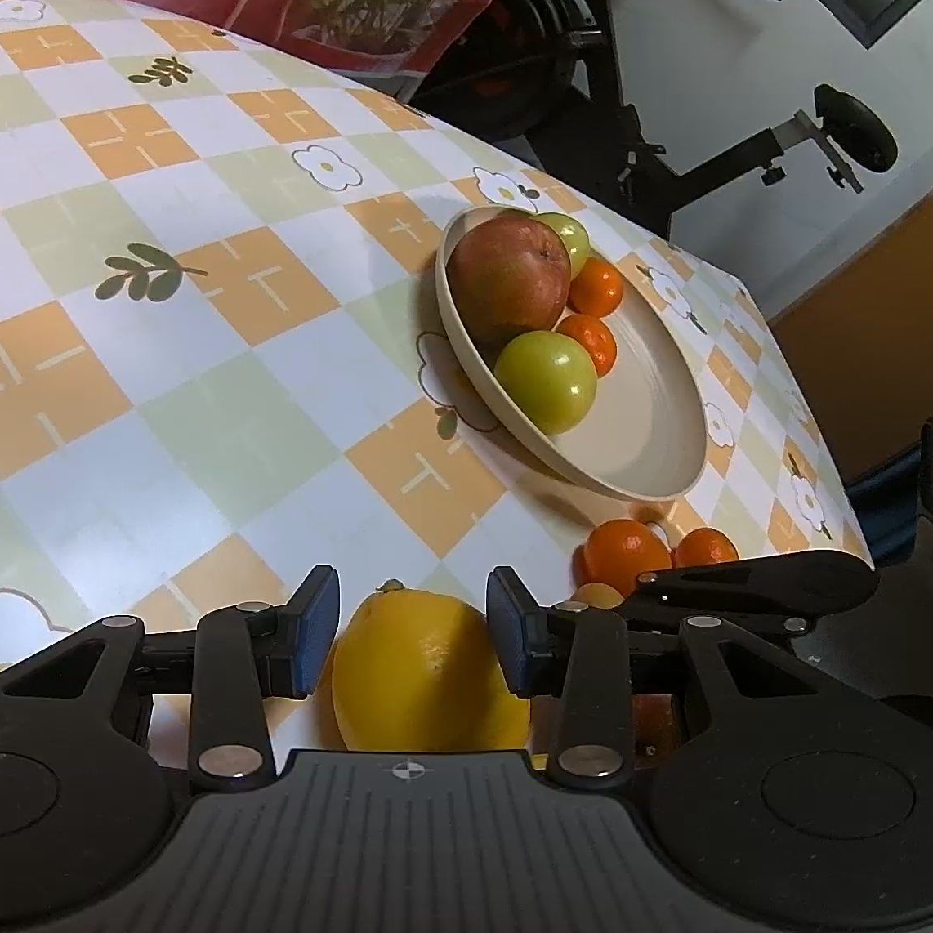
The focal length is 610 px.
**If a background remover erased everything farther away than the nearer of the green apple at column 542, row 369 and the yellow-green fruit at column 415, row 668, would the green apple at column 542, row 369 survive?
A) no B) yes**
A)

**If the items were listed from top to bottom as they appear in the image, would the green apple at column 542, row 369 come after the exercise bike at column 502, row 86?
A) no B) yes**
B)

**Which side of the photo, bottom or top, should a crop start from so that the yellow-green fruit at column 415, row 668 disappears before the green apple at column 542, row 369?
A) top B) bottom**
B)

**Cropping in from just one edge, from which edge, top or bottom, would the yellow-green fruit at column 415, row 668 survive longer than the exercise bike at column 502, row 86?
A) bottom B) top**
B)

